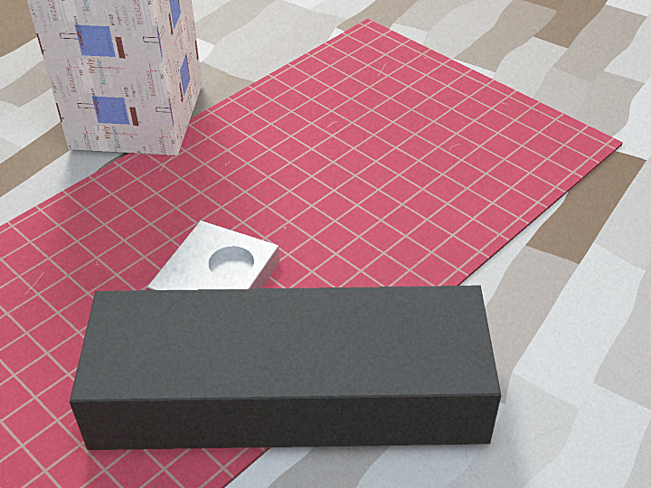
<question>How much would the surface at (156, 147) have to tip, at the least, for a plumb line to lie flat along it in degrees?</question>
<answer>0°</answer>
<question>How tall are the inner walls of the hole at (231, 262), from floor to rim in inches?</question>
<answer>0.3 inches</answer>
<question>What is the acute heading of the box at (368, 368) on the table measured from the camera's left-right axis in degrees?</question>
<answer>1°</answer>
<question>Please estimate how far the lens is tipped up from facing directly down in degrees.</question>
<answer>45°</answer>
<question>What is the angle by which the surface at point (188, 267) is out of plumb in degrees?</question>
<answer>90°</answer>
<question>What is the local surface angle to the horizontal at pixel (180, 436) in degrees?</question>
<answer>90°</answer>
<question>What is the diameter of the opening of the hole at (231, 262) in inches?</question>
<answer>1.1 inches</answer>
